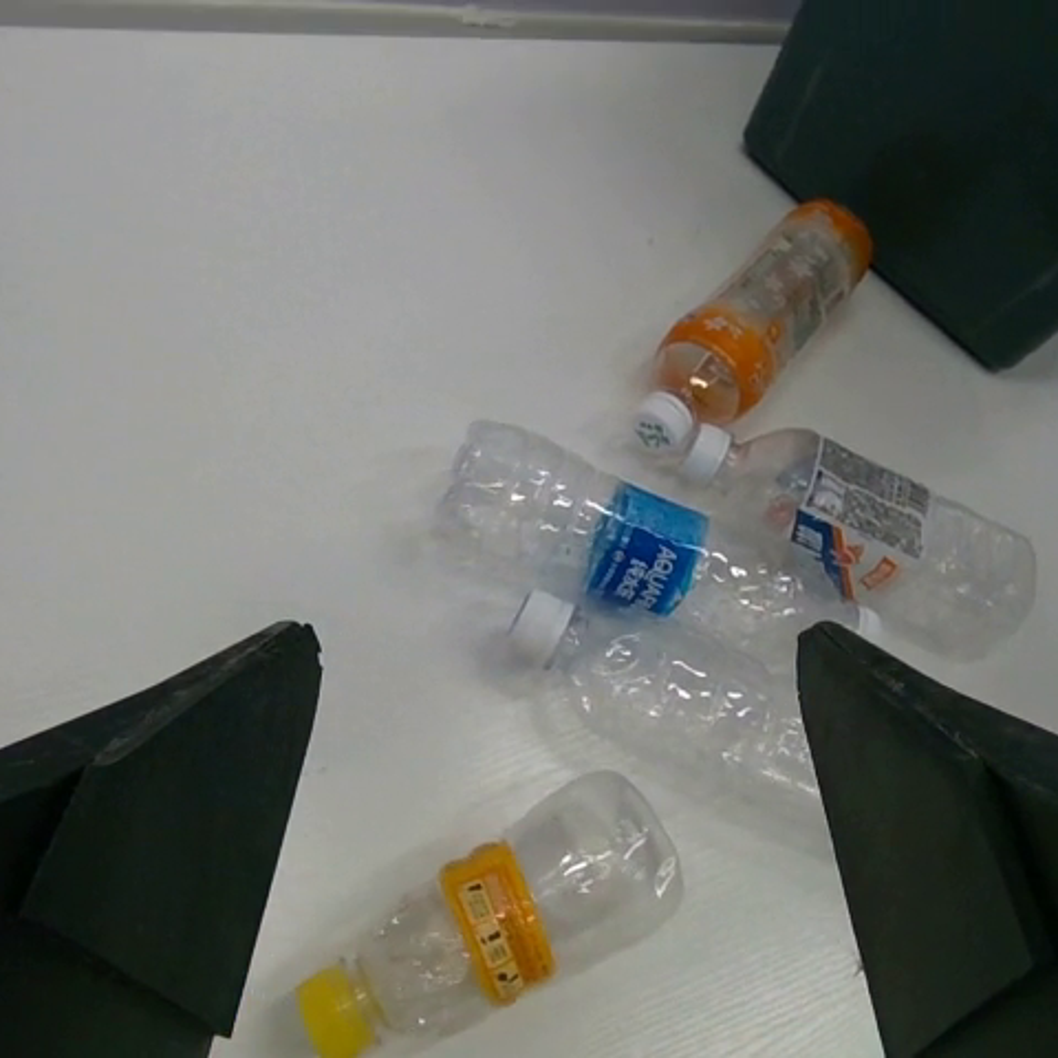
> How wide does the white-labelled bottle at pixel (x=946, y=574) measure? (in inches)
about 2.5 in
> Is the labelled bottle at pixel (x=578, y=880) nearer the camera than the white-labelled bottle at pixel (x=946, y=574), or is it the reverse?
the labelled bottle
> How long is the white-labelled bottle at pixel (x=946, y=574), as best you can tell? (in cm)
about 19.5 cm
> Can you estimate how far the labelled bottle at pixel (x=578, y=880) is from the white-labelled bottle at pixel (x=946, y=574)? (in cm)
about 23.7 cm
